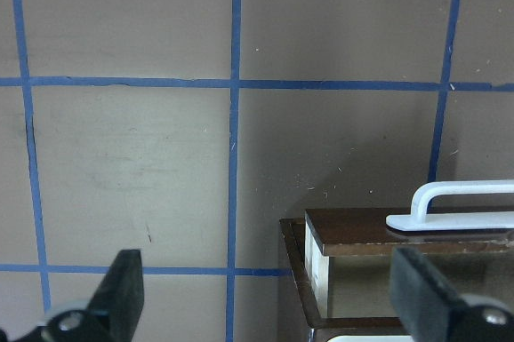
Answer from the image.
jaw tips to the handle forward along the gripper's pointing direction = 17.6 cm
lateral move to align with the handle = 14.0 cm right
